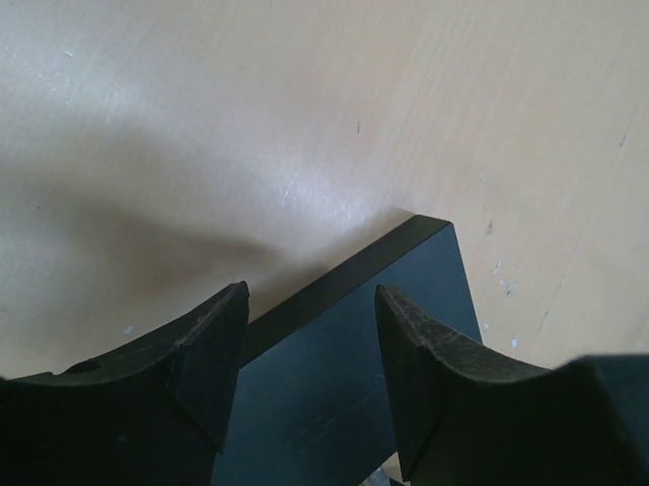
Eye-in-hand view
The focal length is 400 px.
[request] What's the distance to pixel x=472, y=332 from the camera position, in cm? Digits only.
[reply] 21.3
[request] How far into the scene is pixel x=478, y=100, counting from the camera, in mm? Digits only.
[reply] 210
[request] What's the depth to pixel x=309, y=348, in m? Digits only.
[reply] 0.164
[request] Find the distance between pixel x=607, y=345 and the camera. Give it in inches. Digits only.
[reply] 13.9
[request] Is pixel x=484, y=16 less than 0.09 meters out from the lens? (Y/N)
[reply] N
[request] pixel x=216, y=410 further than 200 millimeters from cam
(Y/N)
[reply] N
